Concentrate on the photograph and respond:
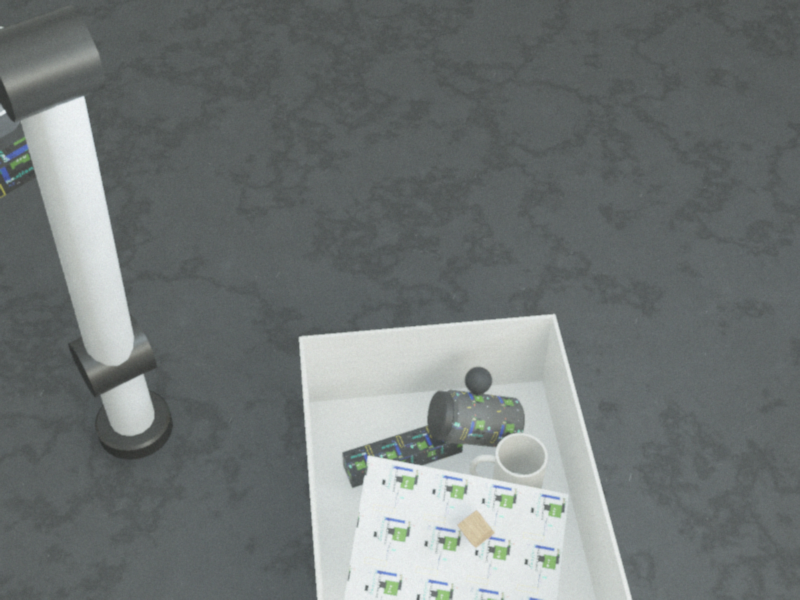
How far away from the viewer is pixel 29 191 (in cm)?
215.8

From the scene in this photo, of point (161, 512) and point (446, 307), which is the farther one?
point (446, 307)

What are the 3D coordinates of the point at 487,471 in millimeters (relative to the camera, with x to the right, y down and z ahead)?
(138, 270, 1740)

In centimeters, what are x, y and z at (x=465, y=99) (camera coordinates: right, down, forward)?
(13.9, -42.4, 234.3)

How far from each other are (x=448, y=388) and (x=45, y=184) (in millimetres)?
808

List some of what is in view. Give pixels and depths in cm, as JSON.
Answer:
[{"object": "ball", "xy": [478, 380], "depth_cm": 167.8}, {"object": "cube", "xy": [476, 529], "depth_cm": 151.5}]

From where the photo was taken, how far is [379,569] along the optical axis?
151.8 centimetres

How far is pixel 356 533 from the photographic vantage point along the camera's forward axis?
1.526 metres

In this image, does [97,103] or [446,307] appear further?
[97,103]

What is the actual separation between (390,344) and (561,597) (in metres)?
0.458

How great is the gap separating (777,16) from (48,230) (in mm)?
1677

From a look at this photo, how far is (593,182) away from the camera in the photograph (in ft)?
7.140

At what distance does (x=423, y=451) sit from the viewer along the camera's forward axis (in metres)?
1.717

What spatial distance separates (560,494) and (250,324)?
0.646 m

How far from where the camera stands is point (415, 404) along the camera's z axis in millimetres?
1824

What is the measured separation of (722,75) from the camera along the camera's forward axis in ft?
7.864

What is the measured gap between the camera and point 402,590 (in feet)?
4.973

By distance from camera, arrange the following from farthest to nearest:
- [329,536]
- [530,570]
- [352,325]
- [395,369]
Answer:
1. [352,325]
2. [395,369]
3. [329,536]
4. [530,570]
